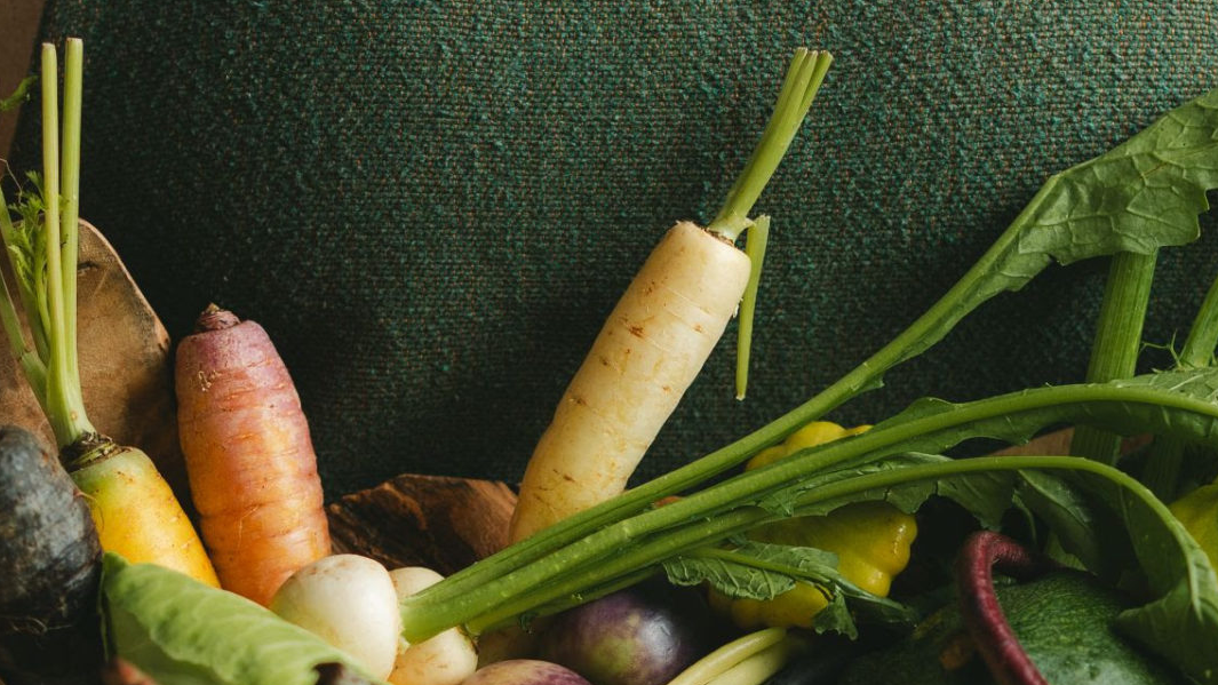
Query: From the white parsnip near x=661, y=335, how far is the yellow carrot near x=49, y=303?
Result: 13.4 cm
